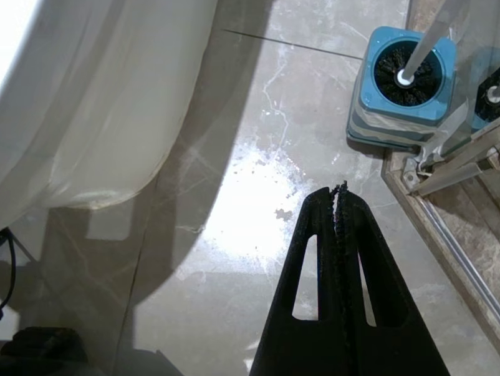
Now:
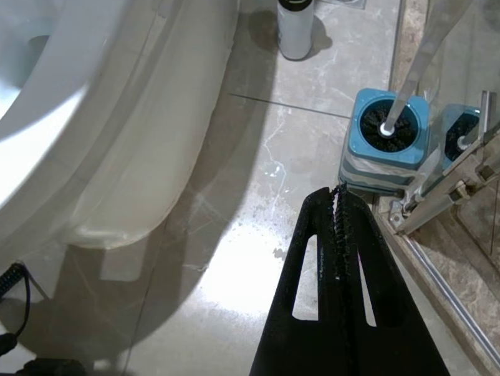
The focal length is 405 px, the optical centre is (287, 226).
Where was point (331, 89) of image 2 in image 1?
[340, 24]
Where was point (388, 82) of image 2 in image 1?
[406, 15]
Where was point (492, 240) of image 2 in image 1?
out of view
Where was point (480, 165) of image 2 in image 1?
out of view
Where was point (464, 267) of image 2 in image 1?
[482, 231]
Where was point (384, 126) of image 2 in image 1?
[402, 74]
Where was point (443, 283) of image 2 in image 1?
[457, 248]
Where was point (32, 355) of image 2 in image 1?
[23, 319]
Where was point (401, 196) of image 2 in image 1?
[417, 152]
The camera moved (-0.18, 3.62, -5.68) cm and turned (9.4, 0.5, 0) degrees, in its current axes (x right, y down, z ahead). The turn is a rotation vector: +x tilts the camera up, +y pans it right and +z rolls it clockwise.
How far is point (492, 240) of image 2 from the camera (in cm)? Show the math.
In image 1: out of view, so can't triangulate
Depth by eye ≈ 64.1 cm
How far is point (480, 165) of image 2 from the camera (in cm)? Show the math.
In image 1: out of view, so can't triangulate
Depth by eye ≈ 36.2 cm
